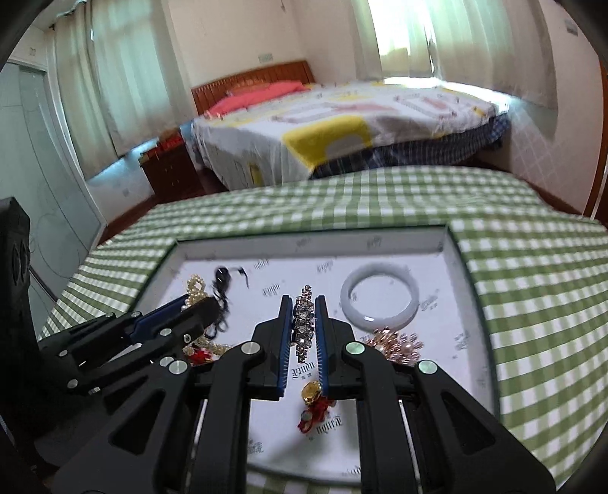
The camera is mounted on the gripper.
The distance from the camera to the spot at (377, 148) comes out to 53 cm.
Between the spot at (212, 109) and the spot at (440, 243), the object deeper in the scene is the spot at (212, 109).
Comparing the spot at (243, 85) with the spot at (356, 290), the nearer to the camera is the spot at (356, 290).
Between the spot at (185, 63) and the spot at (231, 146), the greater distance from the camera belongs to the spot at (185, 63).
